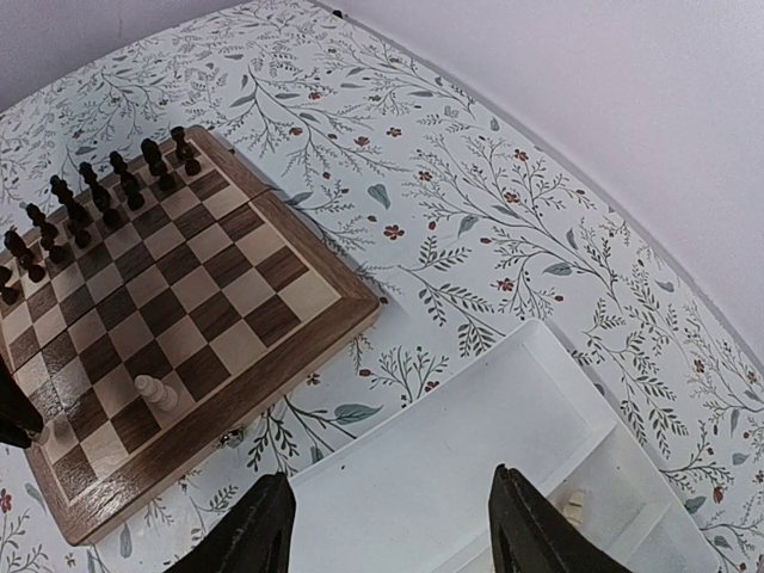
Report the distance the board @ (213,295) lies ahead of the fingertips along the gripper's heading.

Around 18.8 cm.

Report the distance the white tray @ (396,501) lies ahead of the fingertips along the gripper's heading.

Around 9.4 cm.

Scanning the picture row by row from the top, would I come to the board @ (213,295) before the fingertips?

Yes.

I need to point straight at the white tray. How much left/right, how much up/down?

Right by 0.8 cm / down by 14.4 cm.

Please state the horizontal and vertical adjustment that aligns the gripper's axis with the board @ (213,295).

Left by 12.5 cm / down by 4.0 cm.

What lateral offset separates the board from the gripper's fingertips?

Left by 12.5 cm.

